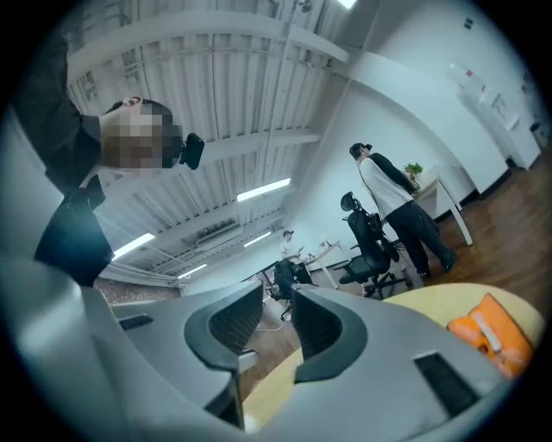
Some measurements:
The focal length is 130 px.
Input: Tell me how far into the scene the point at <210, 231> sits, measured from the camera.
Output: 3.84 meters
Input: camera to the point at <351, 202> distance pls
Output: 1.24 meters
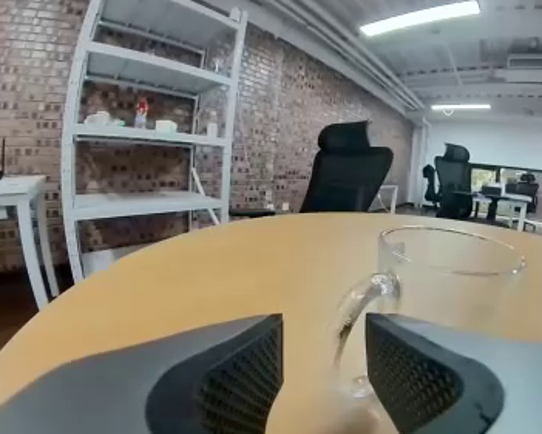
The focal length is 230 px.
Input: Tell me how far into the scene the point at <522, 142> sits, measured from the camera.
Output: 2.97 meters
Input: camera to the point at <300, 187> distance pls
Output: 2.93 meters
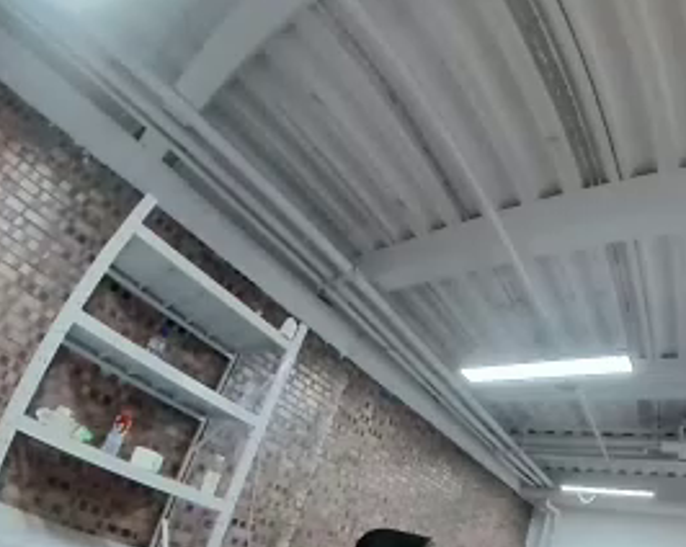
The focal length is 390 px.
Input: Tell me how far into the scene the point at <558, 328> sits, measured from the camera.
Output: 2.76 meters
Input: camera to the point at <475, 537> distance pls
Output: 3.77 meters
